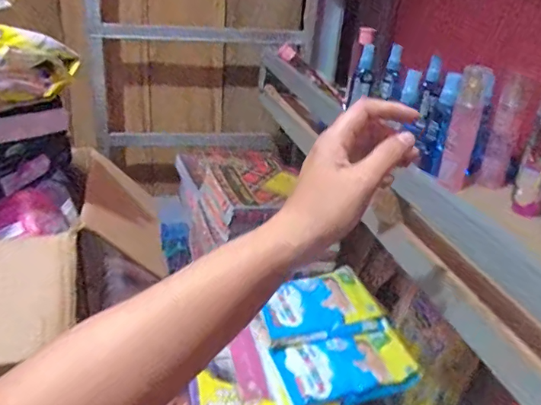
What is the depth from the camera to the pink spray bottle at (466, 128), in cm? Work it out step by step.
Edge pixels: (482, 65), (449, 190)
Physical size parallel to the image plane ≈ 17.5 cm
Apparent size = √((482 - 449)² + (190 - 65)²) = 129 px
Focal length ≈ 470 px
Depth = focal length × physical size / apparent size = 470 × 17.5 / 129 = 63.8 cm
